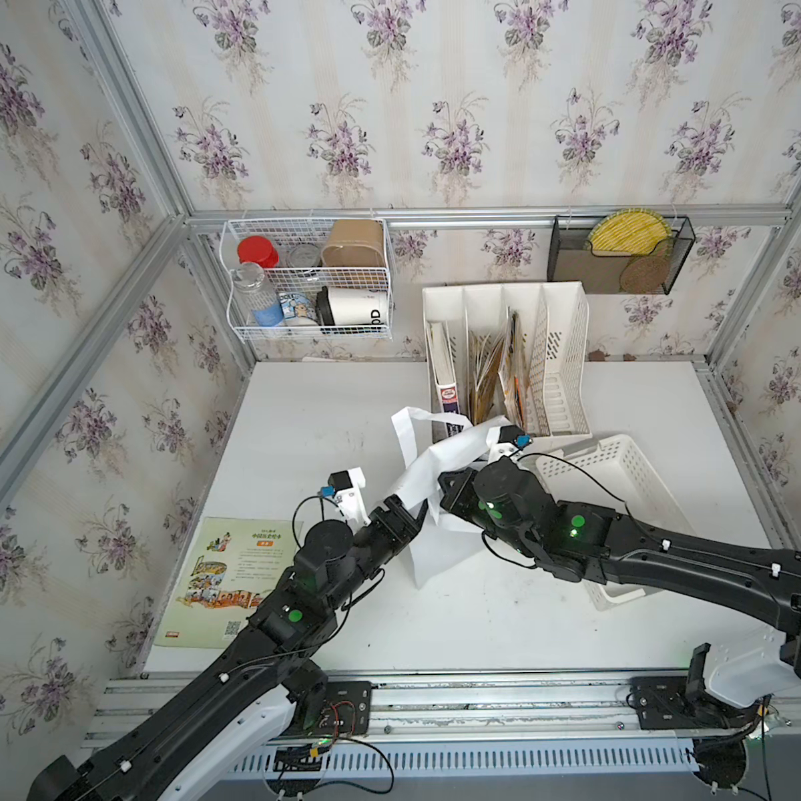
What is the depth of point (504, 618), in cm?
84.2
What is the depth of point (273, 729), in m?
0.603
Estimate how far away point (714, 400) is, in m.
1.174
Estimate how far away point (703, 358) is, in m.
1.262
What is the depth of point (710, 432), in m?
1.099
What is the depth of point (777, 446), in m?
1.060
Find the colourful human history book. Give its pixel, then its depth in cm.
(513, 355), 92.3 cm
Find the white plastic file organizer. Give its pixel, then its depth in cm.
(518, 350), 90.2 cm
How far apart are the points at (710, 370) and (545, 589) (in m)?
0.756
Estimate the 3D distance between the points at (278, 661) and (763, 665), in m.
0.528
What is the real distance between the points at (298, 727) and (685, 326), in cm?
113.6
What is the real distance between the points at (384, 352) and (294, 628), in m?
0.796
